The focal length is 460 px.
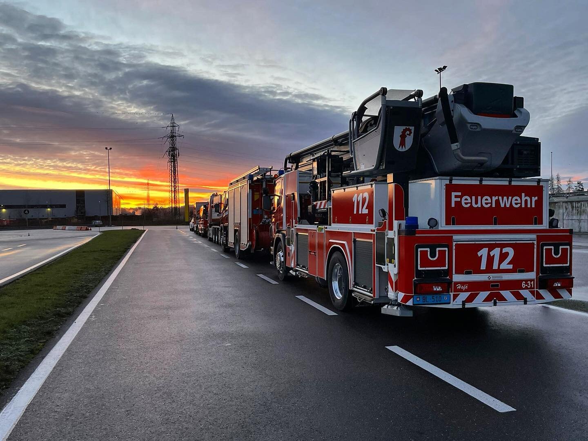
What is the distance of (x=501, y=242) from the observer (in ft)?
19.8

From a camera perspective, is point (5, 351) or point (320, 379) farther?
point (5, 351)

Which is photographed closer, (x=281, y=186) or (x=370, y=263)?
(x=370, y=263)

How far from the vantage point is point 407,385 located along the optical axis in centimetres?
438

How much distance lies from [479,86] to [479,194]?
4.62ft

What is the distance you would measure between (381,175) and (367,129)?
0.76 meters

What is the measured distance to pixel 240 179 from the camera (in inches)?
687

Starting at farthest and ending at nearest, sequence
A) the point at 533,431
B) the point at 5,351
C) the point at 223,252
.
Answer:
the point at 223,252, the point at 5,351, the point at 533,431

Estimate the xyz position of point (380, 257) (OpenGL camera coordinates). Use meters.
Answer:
(1.18, -0.50, -6.21)

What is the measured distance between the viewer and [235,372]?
15.7 feet

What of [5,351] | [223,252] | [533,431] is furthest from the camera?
[223,252]

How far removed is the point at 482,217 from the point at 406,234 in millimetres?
1142

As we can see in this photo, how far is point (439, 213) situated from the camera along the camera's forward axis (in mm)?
5824

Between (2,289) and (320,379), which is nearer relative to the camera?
(320,379)

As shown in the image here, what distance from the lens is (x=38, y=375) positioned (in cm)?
467

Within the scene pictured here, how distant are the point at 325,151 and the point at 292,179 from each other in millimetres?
1437

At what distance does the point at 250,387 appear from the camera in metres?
4.36

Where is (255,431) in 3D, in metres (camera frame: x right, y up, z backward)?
(-0.29, -1.59, -3.45)

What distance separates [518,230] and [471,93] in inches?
75.4

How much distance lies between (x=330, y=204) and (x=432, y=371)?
157 inches

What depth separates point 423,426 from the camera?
3.52m

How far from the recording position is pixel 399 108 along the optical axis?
6258 millimetres

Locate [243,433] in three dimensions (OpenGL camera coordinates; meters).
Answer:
(-0.38, -1.59, -3.42)
